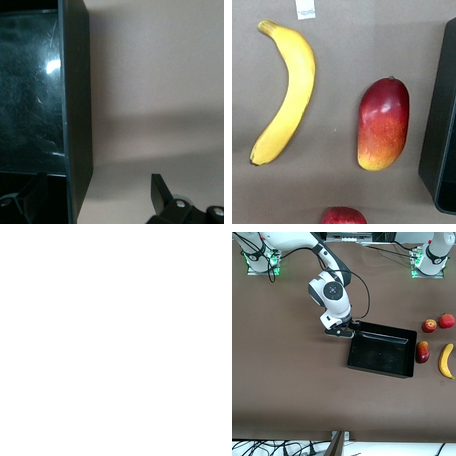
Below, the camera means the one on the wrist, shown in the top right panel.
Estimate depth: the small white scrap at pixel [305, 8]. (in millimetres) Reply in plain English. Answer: 514 mm or so.
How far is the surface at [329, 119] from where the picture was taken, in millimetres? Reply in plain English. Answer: The camera is 539 mm from the surface at [329, 119].
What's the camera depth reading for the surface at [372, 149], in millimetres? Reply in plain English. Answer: Estimated at 501 mm.
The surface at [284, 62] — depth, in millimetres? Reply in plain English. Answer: I'd say 520 mm.
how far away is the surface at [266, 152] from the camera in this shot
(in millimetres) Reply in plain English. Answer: About 504 mm from the camera.
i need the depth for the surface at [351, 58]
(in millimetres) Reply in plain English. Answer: Close to 530 mm.
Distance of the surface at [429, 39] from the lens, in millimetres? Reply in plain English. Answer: 539 mm.
